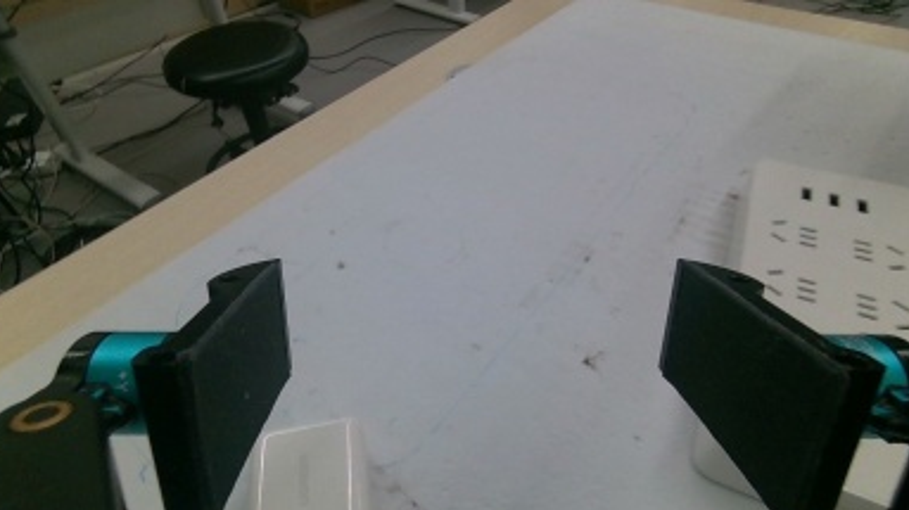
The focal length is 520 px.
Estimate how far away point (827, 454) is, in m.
0.067
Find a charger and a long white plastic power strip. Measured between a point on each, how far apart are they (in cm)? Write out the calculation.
Charger: pixel (309, 508), depth: about 19.3 cm
Long white plastic power strip: pixel (834, 238), depth: about 27.4 cm
Difference in the image plane: about 28.4 cm
Depth difference = 27.4 - 19.3 = 8.1 cm
Straight-line distance = sqrt(difference in the image plane^2 + depth difference^2) = sqrt(28.4^2 + 8.1^2) = 29.5 cm
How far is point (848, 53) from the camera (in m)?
0.486
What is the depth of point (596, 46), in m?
0.514
